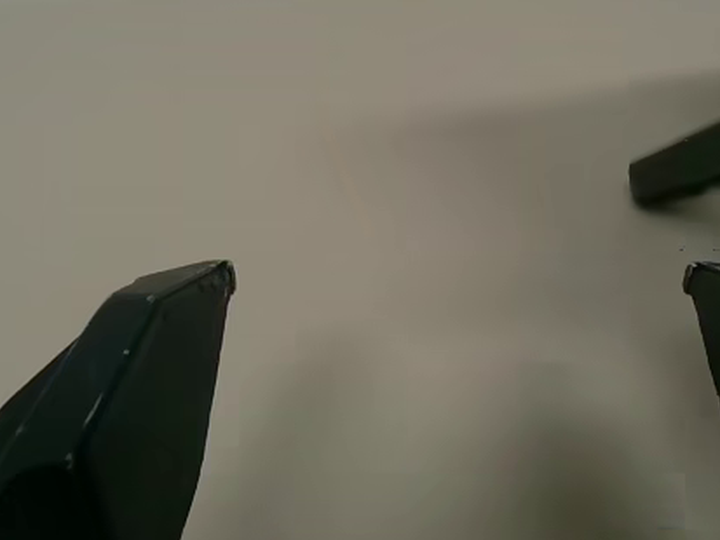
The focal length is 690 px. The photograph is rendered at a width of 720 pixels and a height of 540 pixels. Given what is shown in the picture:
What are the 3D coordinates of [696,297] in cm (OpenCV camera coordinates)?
(5.0, 0.4, 9.9)

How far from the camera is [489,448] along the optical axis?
11.5 cm

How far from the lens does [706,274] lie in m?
0.096

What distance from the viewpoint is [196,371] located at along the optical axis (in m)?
0.086

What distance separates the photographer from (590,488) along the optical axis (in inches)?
4.30

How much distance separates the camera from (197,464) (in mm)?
87

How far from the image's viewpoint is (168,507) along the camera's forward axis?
77mm

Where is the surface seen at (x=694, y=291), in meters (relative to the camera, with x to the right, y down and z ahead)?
(0.050, 0.003, 0.099)

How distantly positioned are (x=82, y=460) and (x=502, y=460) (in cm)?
7.2

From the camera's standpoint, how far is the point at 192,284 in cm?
8.5

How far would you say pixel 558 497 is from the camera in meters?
0.109

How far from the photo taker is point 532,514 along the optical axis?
10.8cm

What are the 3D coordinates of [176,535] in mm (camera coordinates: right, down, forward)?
(-20, 30, 80)
